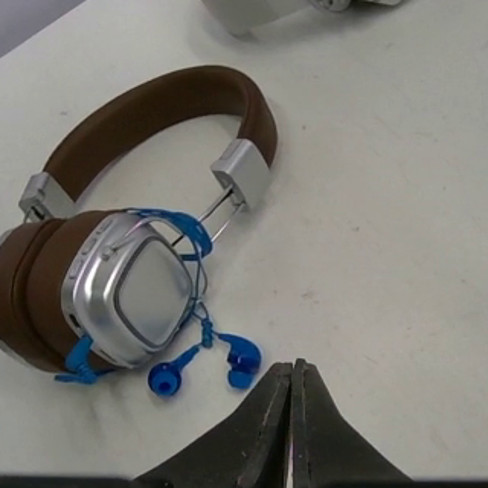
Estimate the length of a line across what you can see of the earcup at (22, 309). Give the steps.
Physical span ≈ 6.6 cm
Edges: (22, 226), (22, 357)
Span in pixels = 357 - 226 = 131 px
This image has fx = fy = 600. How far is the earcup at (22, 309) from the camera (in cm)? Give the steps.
Depth = focal length × physical span / span in pixels = 600 × 6.6 / 131 = 30.2 cm
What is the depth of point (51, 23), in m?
0.574
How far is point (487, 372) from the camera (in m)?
0.258
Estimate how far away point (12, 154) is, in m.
0.475
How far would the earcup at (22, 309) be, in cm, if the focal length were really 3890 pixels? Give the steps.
Depth = focal length × physical span / span in pixels = 3890 × 6.6 / 131 = 196.0 cm
